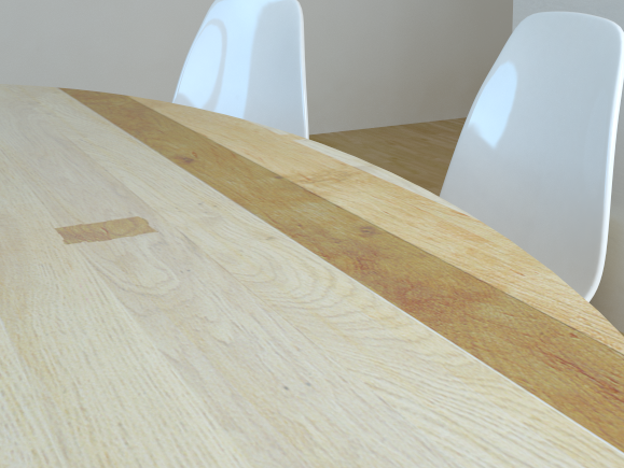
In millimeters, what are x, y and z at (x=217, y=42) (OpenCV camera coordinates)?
(-228, -459, 2263)

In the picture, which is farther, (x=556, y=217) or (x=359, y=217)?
(x=556, y=217)

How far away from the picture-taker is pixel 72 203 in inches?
43.1

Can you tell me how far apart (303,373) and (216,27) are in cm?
171

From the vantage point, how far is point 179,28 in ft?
15.0

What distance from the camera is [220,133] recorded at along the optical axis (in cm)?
146

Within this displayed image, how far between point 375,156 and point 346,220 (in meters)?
3.53

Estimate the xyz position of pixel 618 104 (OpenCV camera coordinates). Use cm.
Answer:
(45, -19, 138)

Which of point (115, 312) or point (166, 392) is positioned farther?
point (115, 312)

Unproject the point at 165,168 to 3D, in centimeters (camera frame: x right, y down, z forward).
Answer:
(-19, -9, 125)

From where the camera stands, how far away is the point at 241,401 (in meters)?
0.63

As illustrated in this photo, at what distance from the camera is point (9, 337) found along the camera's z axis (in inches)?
29.1

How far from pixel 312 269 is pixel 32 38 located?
3.76 metres

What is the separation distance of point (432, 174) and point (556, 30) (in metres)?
2.64

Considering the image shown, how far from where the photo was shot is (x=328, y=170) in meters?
1.23

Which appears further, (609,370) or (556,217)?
(556,217)

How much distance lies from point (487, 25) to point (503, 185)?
395 cm

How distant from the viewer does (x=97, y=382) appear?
664 mm

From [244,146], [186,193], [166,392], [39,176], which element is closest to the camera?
[166,392]

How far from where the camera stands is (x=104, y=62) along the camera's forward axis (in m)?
4.46

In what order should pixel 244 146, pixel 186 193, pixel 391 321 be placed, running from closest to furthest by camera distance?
pixel 391 321, pixel 186 193, pixel 244 146

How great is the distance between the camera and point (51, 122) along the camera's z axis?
1.58 meters

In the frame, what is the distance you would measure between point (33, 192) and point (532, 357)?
69 cm
